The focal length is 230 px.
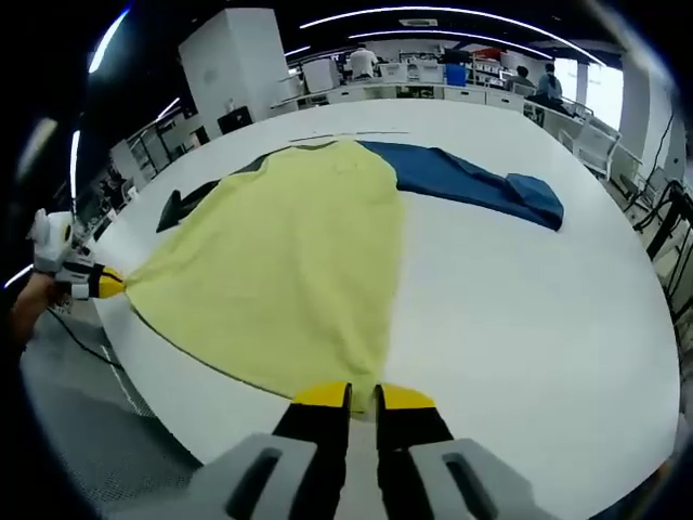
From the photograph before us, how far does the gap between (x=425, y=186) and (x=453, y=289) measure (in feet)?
0.463

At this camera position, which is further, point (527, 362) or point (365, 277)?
point (365, 277)

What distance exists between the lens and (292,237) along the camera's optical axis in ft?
0.710

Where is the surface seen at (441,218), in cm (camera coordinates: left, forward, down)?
(-8.1, 20.6, -5.7)

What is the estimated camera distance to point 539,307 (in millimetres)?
130

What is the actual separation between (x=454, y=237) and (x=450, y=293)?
60mm

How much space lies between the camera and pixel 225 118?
1.869 meters

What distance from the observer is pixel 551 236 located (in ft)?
0.557

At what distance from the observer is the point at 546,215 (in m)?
0.183

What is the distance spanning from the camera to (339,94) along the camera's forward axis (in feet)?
5.707

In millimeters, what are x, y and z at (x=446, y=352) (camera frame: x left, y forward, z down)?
(-55, 128, 47)

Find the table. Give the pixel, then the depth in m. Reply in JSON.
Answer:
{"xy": [520, 303], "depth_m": 0.136}

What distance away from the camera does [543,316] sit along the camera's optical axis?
125 millimetres

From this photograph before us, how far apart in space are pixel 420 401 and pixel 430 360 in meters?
0.043

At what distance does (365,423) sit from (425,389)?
0.039 m

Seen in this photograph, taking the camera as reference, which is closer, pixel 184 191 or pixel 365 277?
pixel 365 277

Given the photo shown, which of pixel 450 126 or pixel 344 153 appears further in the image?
pixel 450 126

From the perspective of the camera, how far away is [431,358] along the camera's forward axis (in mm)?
127
